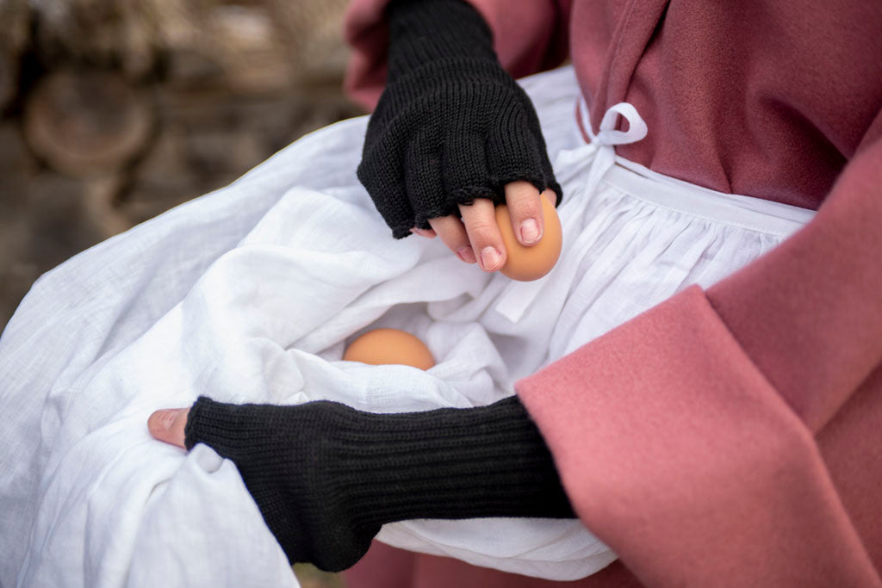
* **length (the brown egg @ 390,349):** 5.4 cm
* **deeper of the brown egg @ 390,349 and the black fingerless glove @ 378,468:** the brown egg
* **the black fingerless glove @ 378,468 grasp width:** 7.5 cm
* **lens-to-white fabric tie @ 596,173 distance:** 56.3 cm
